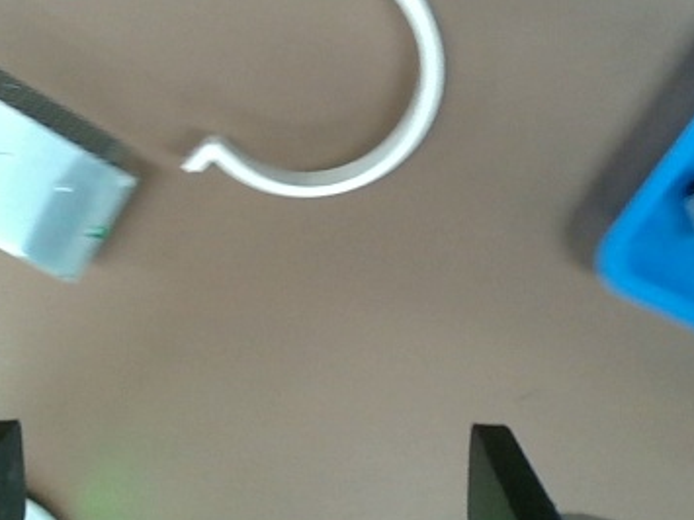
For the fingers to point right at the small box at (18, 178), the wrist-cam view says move up.
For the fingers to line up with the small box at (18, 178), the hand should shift 6.6 inches left.
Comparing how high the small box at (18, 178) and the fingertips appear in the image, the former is higher.
